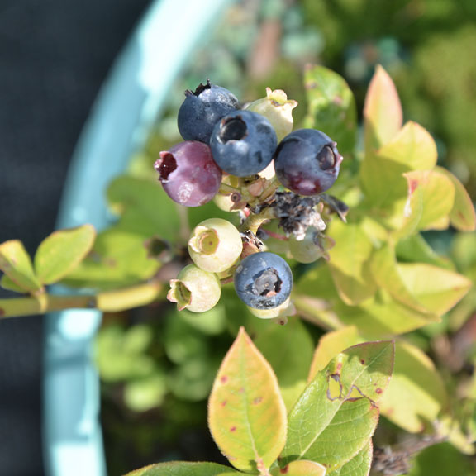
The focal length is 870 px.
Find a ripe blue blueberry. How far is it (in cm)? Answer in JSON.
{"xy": [307, 162], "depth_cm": 16.5}
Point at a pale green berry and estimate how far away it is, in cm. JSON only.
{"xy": [195, 289], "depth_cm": 17.6}
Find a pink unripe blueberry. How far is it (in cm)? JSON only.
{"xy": [188, 173], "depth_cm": 16.9}
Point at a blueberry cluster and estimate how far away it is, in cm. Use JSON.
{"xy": [252, 188], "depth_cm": 18.1}
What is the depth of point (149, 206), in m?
0.27
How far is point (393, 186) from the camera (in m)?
0.22
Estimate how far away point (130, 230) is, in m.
0.27
